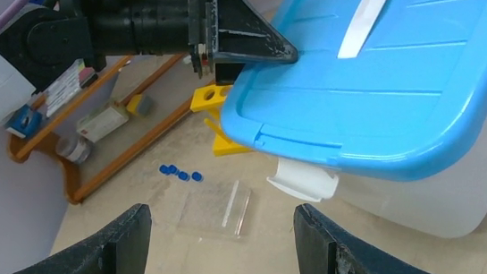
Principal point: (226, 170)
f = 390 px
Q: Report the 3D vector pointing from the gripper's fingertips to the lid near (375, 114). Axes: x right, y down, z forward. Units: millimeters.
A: (109, -56, 127)
